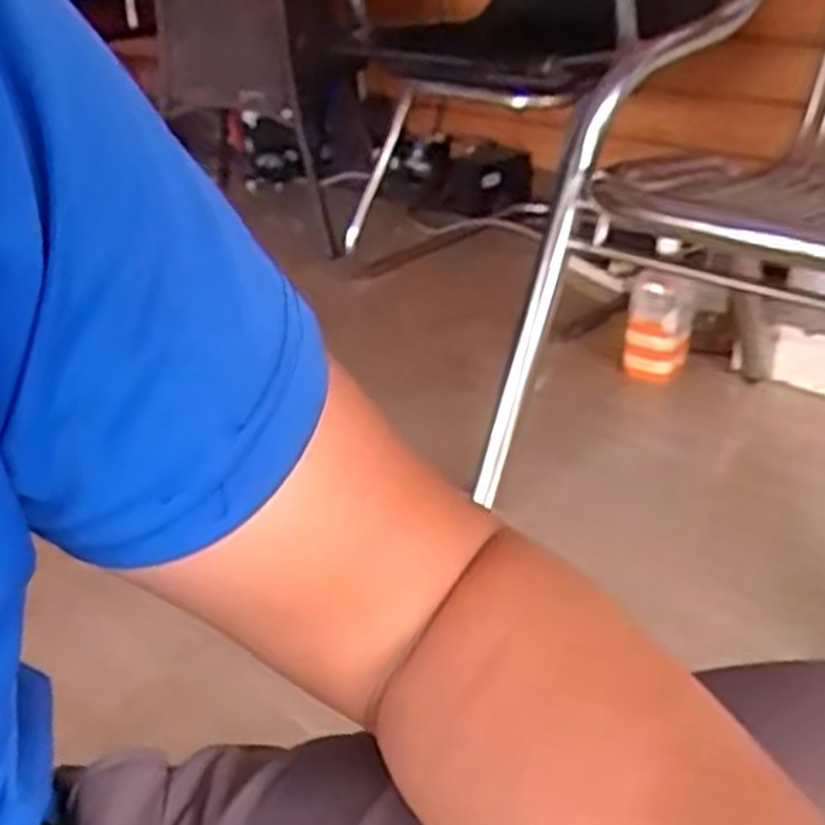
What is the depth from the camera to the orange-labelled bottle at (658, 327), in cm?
150.7
